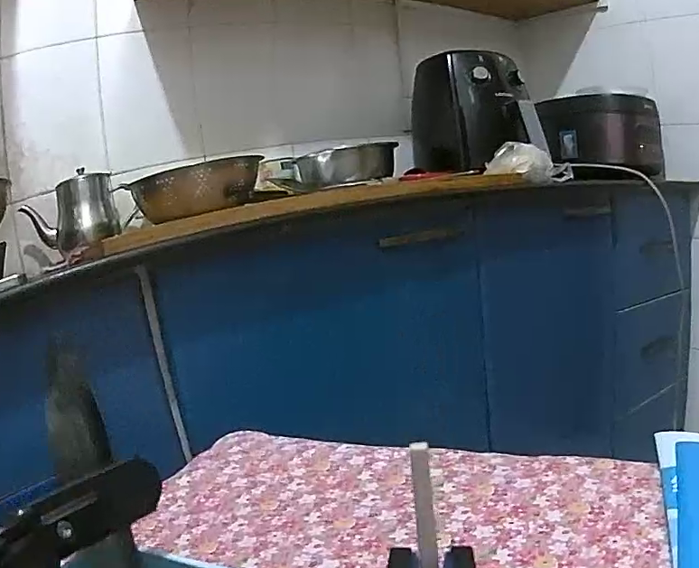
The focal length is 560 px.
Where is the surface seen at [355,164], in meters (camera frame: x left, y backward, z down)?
(-0.007, -1.029, -0.225)

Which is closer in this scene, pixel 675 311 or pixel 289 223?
pixel 289 223

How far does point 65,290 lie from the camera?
51.9 cm

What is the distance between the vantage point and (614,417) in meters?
1.068

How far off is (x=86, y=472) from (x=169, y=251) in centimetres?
44.0

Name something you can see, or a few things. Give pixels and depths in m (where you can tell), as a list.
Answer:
- spoon (79, 425): 0.166 m
- pale chopstick (429, 519)

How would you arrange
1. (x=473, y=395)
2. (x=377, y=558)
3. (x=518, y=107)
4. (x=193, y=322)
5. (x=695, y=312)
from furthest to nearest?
(x=695, y=312) → (x=518, y=107) → (x=473, y=395) → (x=193, y=322) → (x=377, y=558)

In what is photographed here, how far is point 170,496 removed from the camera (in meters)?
0.413

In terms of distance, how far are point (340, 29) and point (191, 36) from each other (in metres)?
0.359

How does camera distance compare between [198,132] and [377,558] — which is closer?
[377,558]

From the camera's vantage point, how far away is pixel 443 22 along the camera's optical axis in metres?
1.397

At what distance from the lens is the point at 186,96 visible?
42.25 inches

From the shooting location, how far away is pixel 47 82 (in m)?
0.921

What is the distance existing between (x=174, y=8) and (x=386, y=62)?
1.744 feet

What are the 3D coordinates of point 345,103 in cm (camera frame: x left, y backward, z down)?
(1.9, -126.7, -43.0)

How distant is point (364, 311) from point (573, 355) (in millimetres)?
474

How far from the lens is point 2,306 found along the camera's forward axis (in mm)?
482

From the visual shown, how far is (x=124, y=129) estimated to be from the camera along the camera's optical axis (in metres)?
1.011
